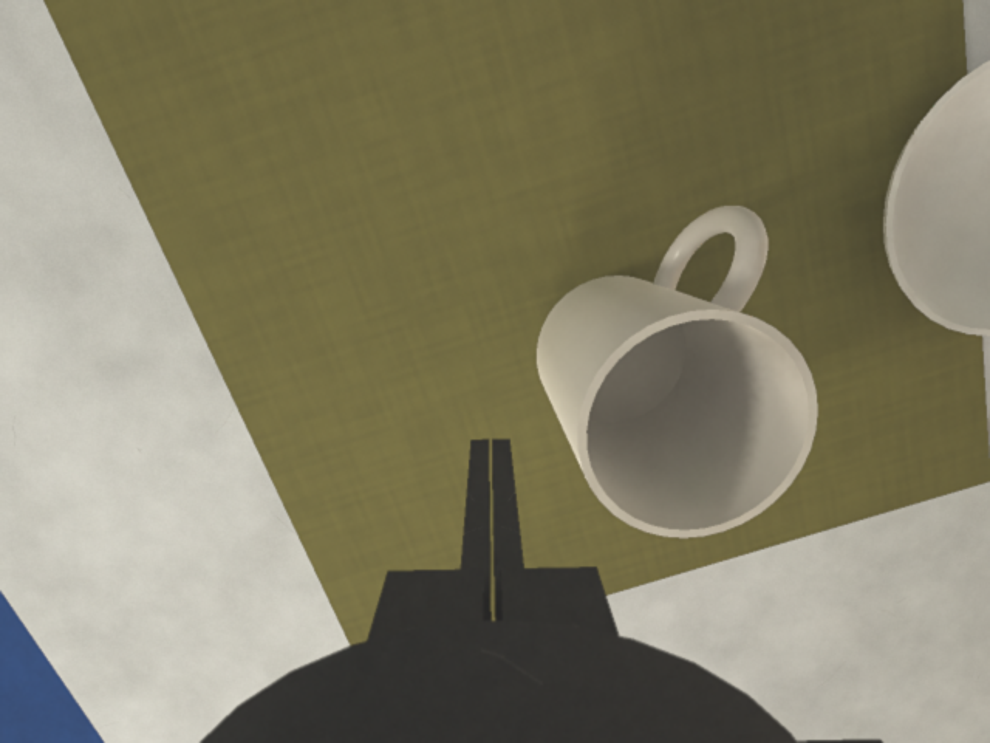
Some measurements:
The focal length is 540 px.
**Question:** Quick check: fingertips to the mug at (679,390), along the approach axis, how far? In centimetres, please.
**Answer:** Around 12.2 cm forward.

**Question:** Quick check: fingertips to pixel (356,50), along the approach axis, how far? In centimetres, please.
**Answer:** Around 12.5 cm forward.

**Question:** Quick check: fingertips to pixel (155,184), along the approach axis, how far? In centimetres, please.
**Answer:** Around 12.3 cm forward.

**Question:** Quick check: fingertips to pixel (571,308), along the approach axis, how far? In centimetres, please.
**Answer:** Around 10.1 cm forward.

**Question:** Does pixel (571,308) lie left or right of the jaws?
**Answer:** Should be right.

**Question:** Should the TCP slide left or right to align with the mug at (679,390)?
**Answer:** Pretty sure it's right.

